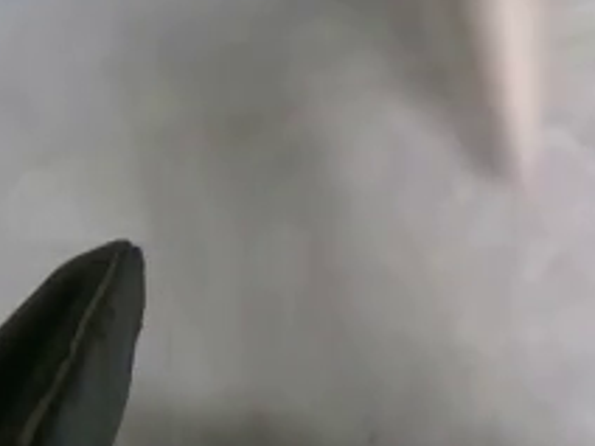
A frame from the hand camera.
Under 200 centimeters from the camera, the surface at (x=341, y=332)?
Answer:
yes
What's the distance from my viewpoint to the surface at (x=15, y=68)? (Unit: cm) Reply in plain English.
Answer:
Looking through the camera, the surface at (x=15, y=68) is about 95.3 centimeters away.
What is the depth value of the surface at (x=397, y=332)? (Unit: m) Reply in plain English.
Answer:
The estimated depth of the surface at (x=397, y=332) from the camera is 0.821 meters.
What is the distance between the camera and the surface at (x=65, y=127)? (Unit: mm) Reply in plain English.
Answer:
The distance between the lens and the surface at (x=65, y=127) is 930 millimeters.
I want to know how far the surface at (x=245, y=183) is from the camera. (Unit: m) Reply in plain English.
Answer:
The surface at (x=245, y=183) sits 0.875 meters from the camera.
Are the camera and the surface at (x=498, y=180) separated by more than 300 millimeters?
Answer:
yes
